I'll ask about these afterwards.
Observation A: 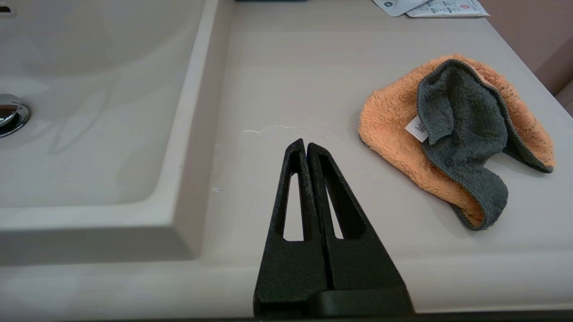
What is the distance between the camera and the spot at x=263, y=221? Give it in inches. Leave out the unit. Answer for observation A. 9.0
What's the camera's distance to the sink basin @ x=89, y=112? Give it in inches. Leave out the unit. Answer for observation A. 14.0
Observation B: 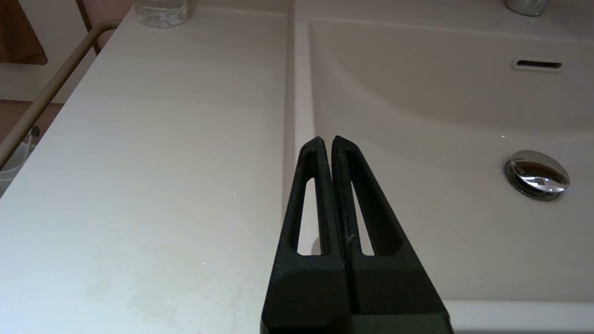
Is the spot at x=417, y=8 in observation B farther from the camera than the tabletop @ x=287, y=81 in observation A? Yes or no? Yes
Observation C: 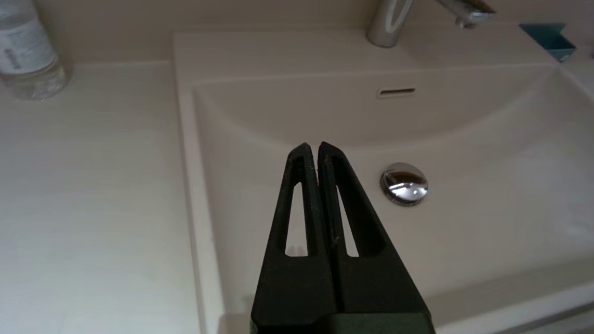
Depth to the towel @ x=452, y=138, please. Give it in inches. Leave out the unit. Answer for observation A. 9.7
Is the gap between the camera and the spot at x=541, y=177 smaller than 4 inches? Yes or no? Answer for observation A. No
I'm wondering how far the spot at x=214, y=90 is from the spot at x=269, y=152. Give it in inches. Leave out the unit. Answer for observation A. 3.4
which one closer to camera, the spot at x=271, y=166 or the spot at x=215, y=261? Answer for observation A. spot at x=215, y=261
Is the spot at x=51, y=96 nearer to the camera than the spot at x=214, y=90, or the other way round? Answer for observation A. spot at x=214, y=90
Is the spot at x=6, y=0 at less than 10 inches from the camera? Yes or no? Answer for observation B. No
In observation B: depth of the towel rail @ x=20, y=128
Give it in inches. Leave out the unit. 13.7
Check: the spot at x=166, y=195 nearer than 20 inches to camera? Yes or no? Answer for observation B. Yes
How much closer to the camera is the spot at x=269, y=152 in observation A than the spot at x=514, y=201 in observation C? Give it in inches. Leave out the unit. 9.3
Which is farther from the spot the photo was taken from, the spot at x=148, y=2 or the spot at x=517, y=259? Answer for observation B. spot at x=148, y=2
